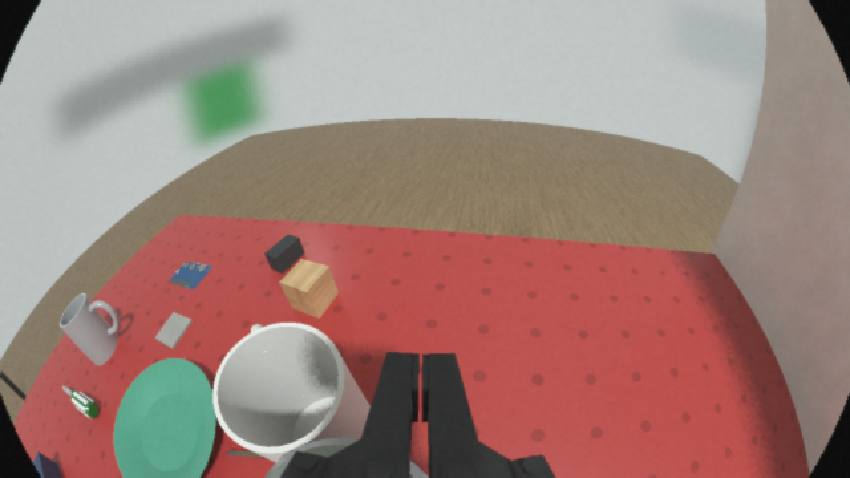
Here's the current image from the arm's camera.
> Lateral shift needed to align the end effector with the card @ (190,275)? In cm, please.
left: 36.2cm
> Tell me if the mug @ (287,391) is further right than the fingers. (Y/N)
N
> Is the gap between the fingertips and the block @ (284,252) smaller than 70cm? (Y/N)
Y
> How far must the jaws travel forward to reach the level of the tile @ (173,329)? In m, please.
0.135m
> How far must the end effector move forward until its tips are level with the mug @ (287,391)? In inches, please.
2.5in
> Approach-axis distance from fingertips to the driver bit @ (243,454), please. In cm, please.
2.7cm
